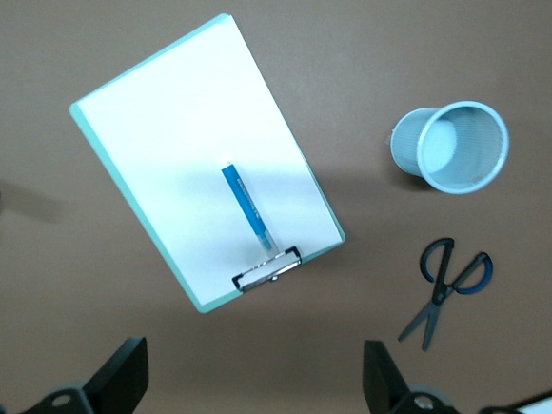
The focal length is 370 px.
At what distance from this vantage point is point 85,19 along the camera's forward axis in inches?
16.85

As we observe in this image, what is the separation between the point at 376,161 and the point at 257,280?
0.215 m

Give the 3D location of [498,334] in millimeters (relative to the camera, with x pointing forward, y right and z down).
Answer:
(499, 310, 178)

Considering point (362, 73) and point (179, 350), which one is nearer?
point (362, 73)

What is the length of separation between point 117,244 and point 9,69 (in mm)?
240

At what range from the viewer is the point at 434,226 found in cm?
47.0

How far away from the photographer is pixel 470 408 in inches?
20.61

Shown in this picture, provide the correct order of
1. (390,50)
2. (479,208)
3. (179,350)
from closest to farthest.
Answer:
(390,50)
(479,208)
(179,350)

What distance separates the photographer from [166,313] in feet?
1.640

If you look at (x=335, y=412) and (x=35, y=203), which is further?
(x=335, y=412)

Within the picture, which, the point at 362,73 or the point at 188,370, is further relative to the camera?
the point at 188,370

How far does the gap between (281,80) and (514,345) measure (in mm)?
481

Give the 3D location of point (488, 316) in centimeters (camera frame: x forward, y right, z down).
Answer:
(49.4, 29.3, 15.1)

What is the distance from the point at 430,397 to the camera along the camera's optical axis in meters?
0.103

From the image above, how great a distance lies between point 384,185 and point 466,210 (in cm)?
11.4

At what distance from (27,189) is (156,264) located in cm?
18.6

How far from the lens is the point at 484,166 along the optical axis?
37.8 cm

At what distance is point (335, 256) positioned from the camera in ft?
1.576

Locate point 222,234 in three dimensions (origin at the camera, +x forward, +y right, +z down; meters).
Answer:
(0.475, -0.069, 0.036)

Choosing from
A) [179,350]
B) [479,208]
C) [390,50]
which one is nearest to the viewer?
[390,50]

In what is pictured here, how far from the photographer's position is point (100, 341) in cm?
51.0

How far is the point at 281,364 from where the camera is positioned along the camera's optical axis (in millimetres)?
514

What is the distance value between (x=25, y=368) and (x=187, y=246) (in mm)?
304
